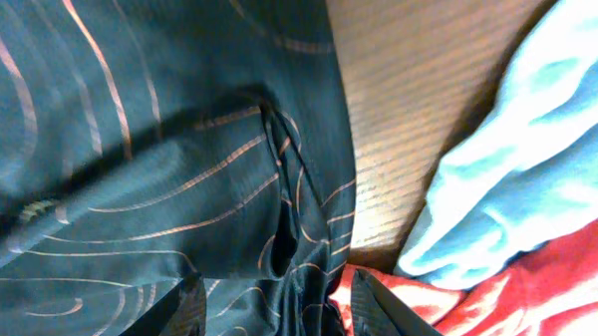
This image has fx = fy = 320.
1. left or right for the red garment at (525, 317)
I'm going with right.
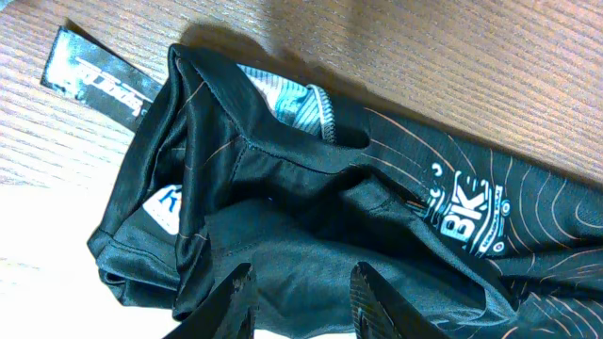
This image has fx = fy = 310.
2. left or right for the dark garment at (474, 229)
I'm going with right.
